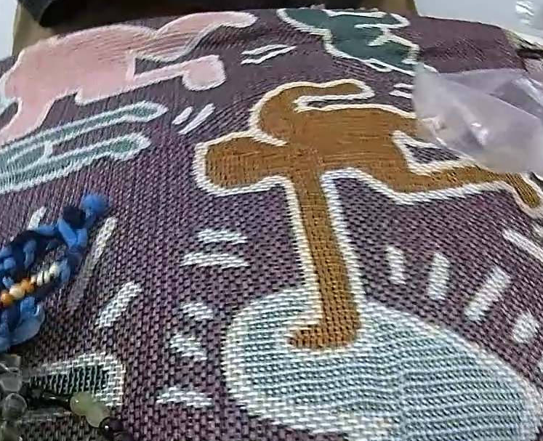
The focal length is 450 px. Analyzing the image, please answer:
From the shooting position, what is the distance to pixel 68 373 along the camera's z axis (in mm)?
142

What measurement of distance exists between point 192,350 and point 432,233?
11.2 centimetres

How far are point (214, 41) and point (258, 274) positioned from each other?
240mm

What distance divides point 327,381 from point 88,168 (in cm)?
17.3

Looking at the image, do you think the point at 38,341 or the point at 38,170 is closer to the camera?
the point at 38,341

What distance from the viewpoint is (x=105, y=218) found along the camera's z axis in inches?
7.95

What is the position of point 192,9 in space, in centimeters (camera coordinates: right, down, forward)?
(-8.2, -27.6, 52.5)

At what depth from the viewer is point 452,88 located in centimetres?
18.9

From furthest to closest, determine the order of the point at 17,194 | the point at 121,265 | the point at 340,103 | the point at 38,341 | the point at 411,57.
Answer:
the point at 411,57 > the point at 340,103 > the point at 17,194 > the point at 121,265 > the point at 38,341

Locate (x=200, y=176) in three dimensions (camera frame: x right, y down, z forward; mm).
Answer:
(-34, -22, 219)

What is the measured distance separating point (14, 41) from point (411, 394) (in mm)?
620

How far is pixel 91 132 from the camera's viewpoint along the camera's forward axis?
10.39 inches

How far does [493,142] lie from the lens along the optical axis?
0.169 meters

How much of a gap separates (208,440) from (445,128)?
0.165 m

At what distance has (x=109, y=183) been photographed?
0.222 m

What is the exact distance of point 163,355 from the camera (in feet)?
0.481

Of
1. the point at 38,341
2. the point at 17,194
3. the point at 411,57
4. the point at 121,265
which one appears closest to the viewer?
the point at 38,341

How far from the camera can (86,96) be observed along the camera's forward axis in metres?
0.311

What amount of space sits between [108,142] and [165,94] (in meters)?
0.061

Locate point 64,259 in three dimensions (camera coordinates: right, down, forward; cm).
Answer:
(-8.7, 1.4, 17.5)

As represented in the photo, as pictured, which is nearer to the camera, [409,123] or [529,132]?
[529,132]

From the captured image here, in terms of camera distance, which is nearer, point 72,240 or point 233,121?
point 72,240

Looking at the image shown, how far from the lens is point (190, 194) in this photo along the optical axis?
0.689 feet
